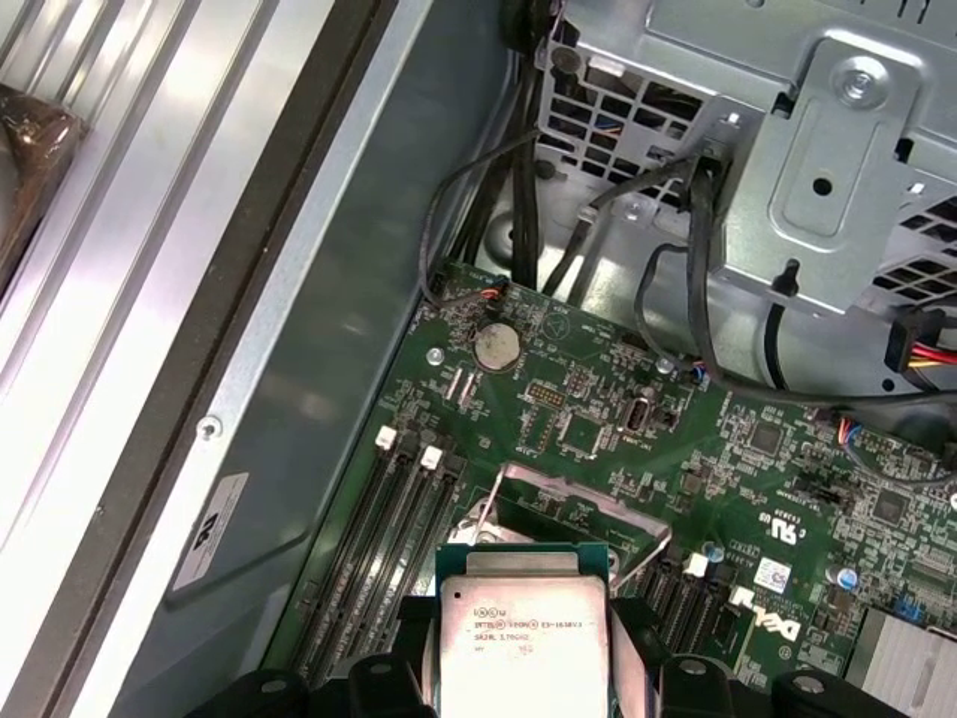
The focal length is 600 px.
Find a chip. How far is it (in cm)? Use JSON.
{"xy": [891, 504], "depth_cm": 24.9}
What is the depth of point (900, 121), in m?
0.18
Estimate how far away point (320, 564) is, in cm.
25.4
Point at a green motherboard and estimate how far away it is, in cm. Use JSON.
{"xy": [793, 542], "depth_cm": 24.9}
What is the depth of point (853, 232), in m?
0.18
